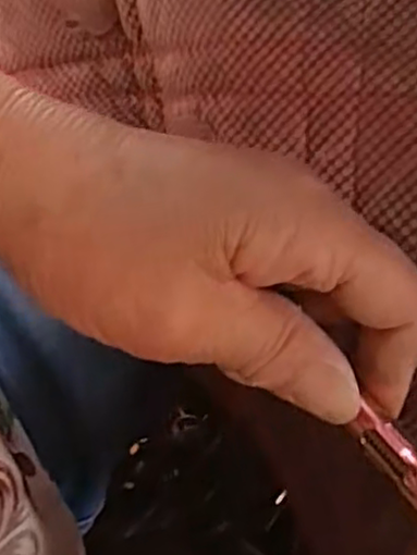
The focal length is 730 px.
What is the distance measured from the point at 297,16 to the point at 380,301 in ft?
0.360

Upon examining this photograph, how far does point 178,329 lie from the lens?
173mm

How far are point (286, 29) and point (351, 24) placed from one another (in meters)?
0.021

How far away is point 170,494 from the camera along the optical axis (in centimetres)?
55.5

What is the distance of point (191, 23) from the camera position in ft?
0.842

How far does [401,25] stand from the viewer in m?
0.227

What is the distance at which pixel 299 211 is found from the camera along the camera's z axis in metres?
0.172

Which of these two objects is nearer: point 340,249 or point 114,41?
point 340,249

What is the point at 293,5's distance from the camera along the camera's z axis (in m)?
0.236

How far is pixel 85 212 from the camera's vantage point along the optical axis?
0.554 feet

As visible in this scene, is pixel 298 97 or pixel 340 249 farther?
pixel 298 97

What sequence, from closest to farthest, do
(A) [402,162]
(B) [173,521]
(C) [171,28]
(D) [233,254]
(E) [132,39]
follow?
(D) [233,254], (A) [402,162], (C) [171,28], (E) [132,39], (B) [173,521]

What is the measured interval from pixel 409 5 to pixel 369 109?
3.8 centimetres

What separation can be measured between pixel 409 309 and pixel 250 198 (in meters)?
0.049

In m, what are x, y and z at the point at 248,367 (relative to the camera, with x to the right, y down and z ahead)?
(0.010, 0.022, 0.185)

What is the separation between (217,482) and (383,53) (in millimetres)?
404

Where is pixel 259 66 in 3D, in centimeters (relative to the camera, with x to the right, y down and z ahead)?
(1.7, -7.1, 24.0)

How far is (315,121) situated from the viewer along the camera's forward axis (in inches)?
9.25

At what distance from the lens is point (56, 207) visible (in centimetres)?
17.0

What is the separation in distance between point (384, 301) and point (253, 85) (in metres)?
0.100

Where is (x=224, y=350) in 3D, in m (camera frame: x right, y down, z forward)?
(0.004, 0.017, 0.179)

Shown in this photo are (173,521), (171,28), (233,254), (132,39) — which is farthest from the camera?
(173,521)

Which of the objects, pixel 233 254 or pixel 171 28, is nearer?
pixel 233 254
